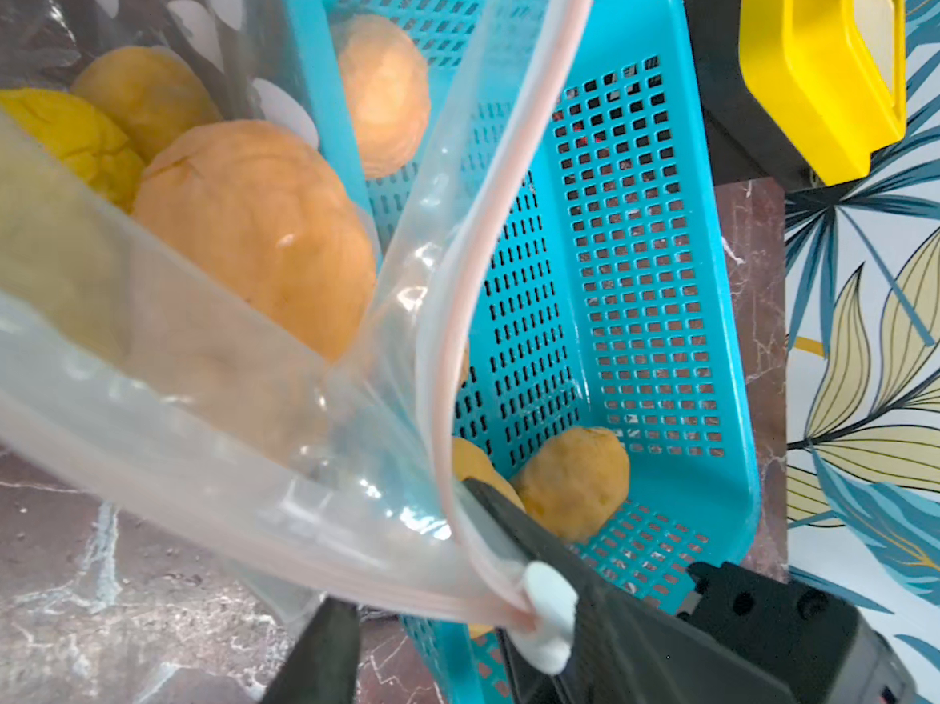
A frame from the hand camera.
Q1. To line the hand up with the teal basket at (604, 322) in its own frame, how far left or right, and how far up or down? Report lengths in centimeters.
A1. 10.2 centimeters right, 10.7 centimeters down.

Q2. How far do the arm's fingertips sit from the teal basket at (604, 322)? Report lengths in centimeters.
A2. 31.7 centimeters.

